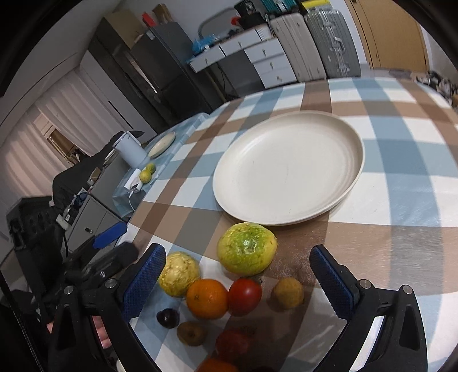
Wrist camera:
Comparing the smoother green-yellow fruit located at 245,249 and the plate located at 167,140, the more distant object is the plate.
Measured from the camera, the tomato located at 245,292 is 127 millimeters away.
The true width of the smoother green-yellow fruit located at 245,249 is 46 millimeters.
